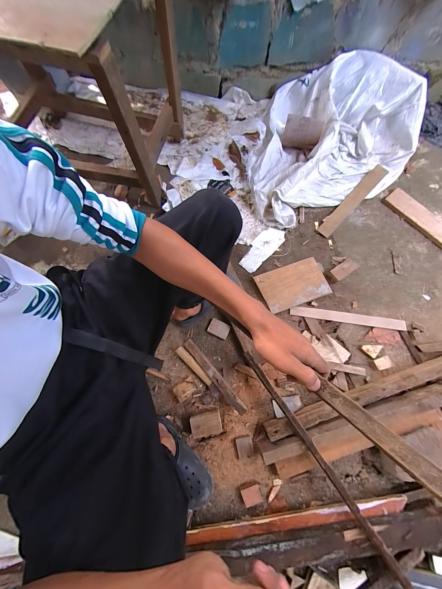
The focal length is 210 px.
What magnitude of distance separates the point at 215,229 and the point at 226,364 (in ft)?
1.817

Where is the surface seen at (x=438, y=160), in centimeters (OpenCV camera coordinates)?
(110.4, -67.8, 108.2)

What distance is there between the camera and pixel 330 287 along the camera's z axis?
868 millimetres

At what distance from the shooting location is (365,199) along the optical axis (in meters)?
0.983

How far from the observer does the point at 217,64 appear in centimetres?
103.3

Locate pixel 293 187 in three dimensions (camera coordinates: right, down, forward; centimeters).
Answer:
(30.7, -45.7, 90.8)

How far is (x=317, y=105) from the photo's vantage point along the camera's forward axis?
3.349 ft

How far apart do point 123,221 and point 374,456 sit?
3.176 feet

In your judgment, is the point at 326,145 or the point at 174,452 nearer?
the point at 174,452

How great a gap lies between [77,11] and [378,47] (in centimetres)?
137.7

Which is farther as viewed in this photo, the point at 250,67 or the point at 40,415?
the point at 250,67

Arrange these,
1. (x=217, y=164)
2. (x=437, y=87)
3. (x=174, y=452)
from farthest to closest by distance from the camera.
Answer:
(x=437, y=87), (x=217, y=164), (x=174, y=452)

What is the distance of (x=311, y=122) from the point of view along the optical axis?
0.974 metres

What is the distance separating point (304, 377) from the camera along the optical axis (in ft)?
0.846

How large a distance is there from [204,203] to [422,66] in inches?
64.26

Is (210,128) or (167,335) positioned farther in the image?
(210,128)

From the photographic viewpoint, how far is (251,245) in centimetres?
92.7

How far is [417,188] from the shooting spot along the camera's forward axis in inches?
40.28

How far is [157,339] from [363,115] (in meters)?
1.343

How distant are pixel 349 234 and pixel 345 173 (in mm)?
314

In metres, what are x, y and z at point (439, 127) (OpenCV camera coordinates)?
(1.179, -0.900, 1.150)

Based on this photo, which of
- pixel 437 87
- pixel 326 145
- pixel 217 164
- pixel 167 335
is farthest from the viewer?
pixel 437 87

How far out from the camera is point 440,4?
91.3cm
